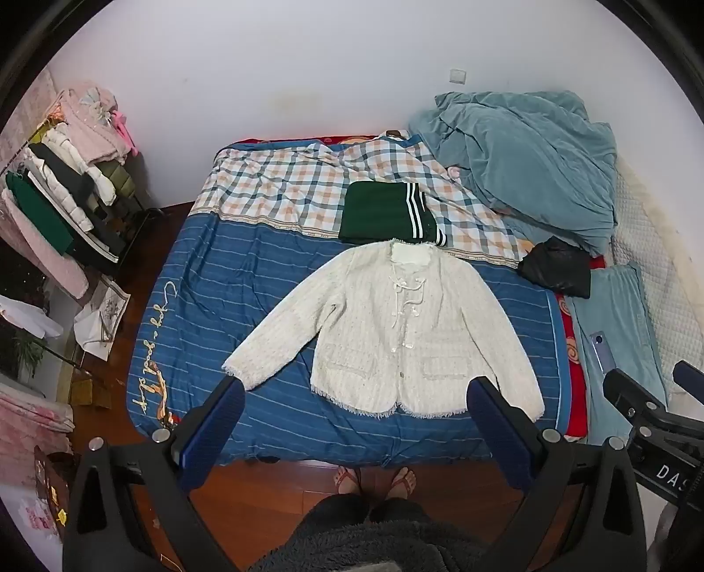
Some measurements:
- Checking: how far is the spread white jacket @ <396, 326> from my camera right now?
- 67.7 cm.
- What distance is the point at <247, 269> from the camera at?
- 79.3 cm.
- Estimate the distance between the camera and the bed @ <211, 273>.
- 79.7 cm.
